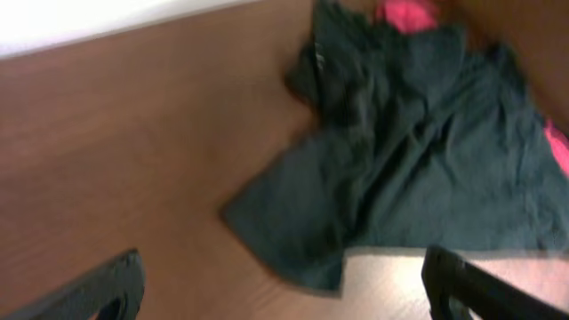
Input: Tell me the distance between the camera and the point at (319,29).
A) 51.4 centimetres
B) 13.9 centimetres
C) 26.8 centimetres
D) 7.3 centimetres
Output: A
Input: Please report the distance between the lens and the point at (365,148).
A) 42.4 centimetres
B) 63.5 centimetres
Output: A
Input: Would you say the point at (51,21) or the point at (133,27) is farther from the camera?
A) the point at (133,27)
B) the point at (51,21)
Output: A
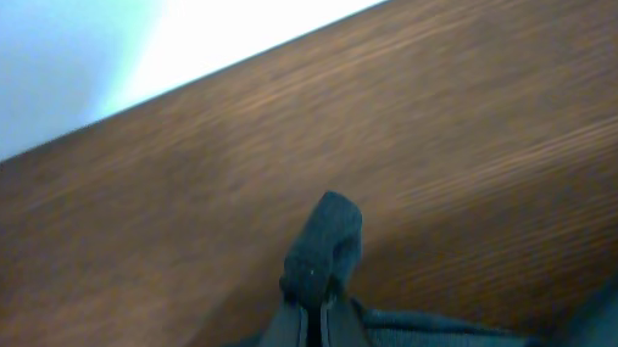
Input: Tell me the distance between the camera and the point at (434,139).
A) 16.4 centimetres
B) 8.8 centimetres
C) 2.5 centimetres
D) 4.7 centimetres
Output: A
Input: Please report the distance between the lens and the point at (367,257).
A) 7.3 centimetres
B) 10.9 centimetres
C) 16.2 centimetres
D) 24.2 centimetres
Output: C
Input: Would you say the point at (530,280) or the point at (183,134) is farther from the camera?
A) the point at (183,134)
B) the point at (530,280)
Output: A
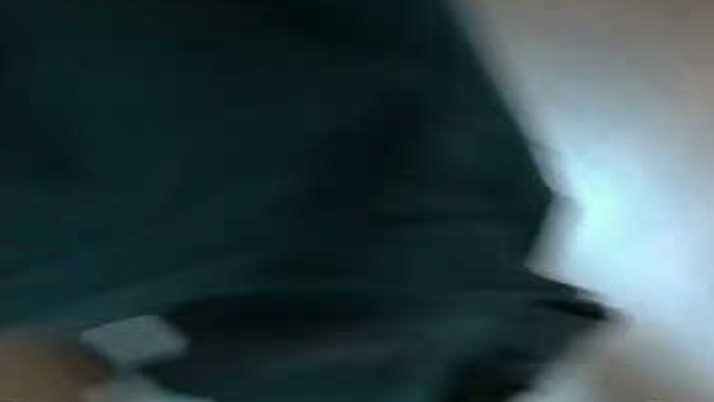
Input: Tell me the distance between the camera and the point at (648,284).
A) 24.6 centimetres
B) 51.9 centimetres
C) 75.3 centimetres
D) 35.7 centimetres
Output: D
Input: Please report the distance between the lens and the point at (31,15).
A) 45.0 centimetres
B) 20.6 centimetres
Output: B
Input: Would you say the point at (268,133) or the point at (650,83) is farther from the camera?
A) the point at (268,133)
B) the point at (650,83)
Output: B
